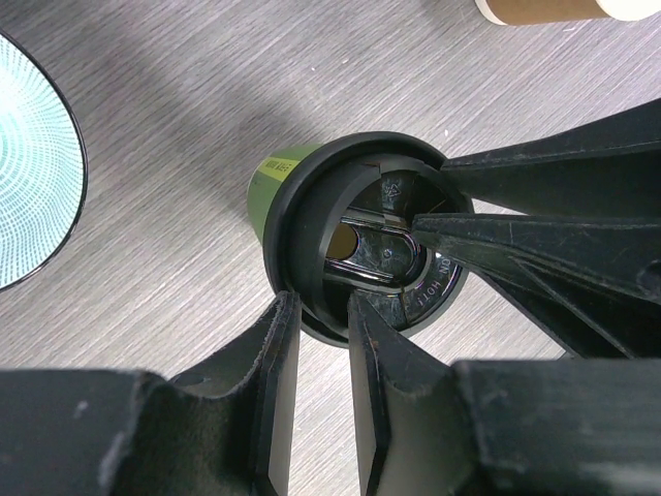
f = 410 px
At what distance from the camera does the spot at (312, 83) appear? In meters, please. 0.243 m
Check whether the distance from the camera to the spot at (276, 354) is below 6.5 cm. no
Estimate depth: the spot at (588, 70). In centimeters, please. 32.7 cm
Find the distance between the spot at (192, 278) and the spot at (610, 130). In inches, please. 8.6 in
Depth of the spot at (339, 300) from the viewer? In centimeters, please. 14.8 cm
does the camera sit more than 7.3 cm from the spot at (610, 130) yes
